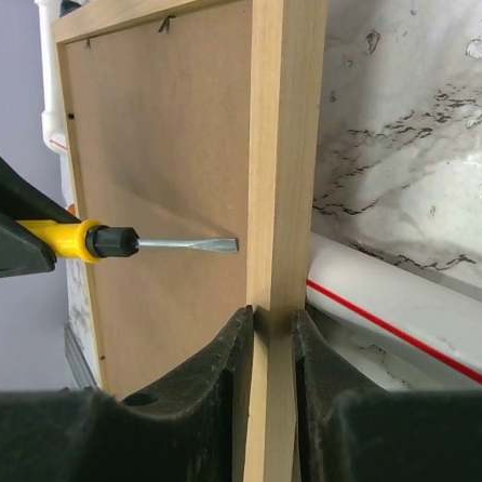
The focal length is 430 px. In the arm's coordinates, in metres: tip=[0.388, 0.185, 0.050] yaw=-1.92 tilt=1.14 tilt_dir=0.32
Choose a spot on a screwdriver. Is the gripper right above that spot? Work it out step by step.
Screwdriver: pixel (88, 240)
Where the gripper would land: (275, 318)
Error right in the picture: about -0.076 m
Error up in the picture: about 0.028 m
Picture right, in the arm's axes = (cos(yaw), sin(yaw)) = (cos(-1.92), sin(-1.92)) = (-0.342, -0.940)
Picture up, in the arm's axes = (-sin(yaw), cos(yaw)) = (0.940, -0.342)
Move = error right * picture right + error up * picture up = -0.076 * (-0.342, -0.940) + 0.028 * (0.940, -0.342) = (0.052, 0.062) m
Goal = tip + move = (0.388, 0.185) + (0.052, 0.062) = (0.440, 0.247) m
Distance to move = sqrt(0.052^2 + 0.062^2) = 0.081 m
Lined up (within 0.02 m)? 0.081 >= 0.02, so no
